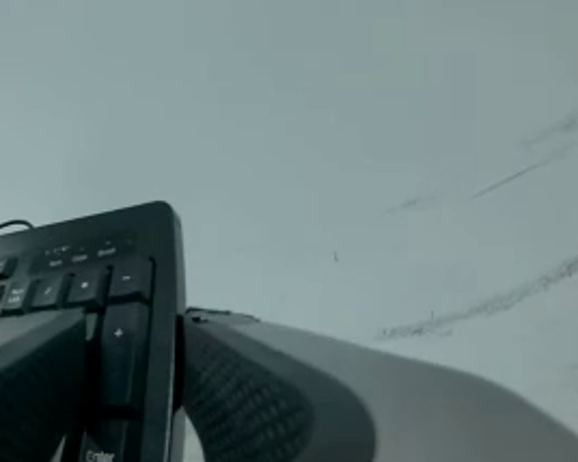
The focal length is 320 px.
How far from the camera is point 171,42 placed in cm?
39.6

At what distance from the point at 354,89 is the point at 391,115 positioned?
0.047 m

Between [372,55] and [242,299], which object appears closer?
[372,55]

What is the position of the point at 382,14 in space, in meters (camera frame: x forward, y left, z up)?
(0.334, -0.122, 0.224)

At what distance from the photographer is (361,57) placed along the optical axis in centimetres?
34.4

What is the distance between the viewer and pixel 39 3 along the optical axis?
0.477 meters

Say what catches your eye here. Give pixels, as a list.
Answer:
- Enter key [100, 456]

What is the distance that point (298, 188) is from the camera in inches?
14.54

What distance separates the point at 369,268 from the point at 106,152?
1.277 feet

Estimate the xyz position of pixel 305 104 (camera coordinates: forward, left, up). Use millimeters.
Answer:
(362, -24, 136)

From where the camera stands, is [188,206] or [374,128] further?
[188,206]

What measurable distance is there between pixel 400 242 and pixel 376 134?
10.8cm

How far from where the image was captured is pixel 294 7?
0.355m

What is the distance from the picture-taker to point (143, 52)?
40.8 cm

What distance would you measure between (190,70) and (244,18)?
0.329ft

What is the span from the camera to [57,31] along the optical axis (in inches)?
18.11

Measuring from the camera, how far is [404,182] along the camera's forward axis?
34.5 cm

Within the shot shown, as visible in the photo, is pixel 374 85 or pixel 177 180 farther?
pixel 177 180
